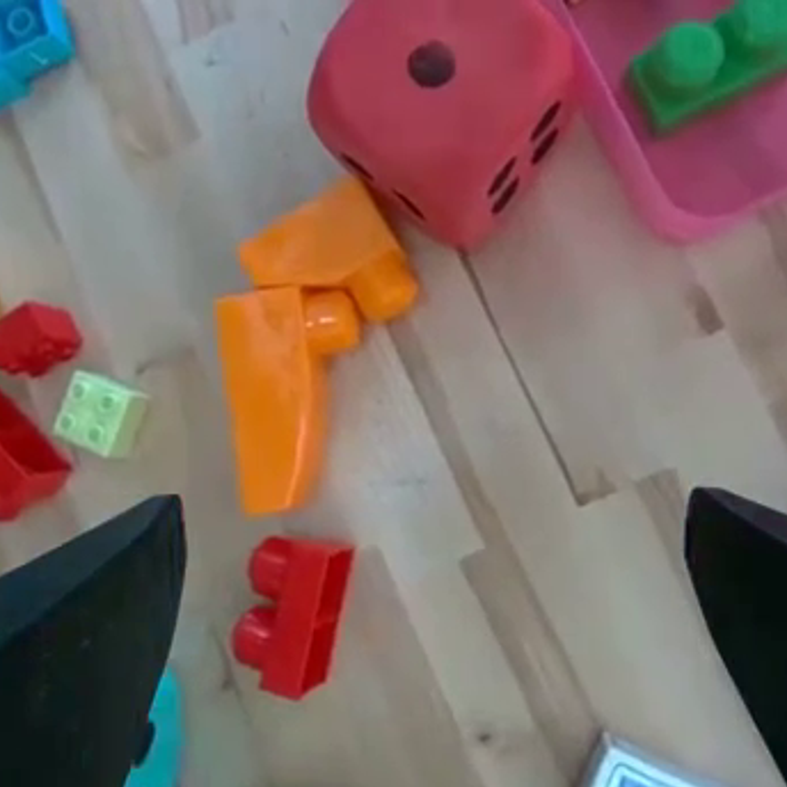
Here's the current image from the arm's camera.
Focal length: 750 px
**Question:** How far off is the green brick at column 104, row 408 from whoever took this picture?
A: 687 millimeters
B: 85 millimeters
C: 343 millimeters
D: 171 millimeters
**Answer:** C

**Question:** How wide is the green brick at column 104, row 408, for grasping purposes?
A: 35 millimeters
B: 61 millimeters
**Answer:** A

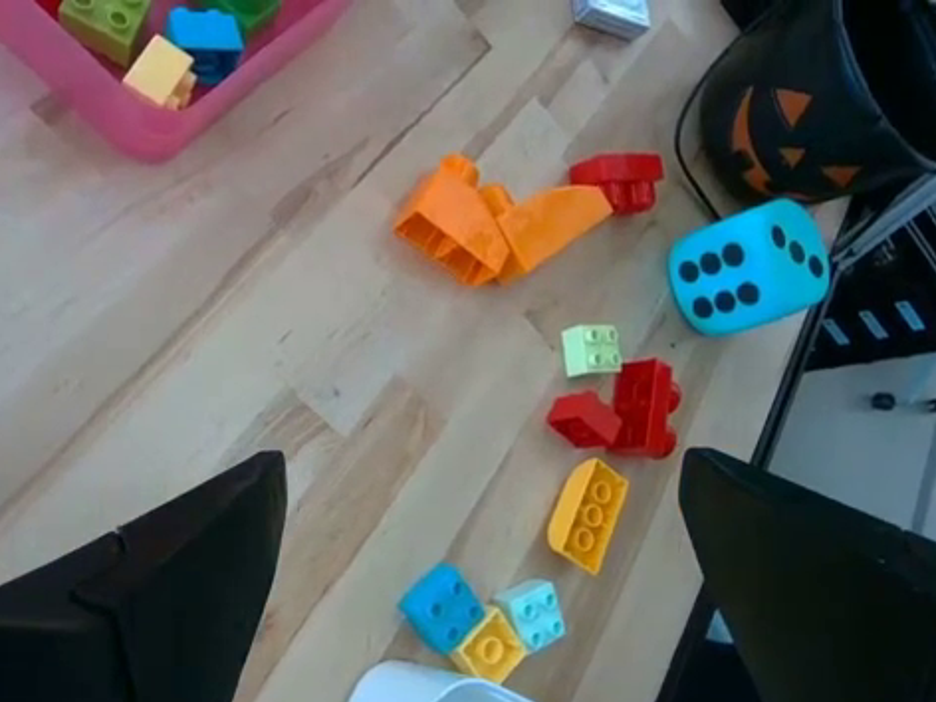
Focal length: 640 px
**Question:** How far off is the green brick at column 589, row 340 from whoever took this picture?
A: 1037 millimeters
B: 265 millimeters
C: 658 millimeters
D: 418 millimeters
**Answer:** D

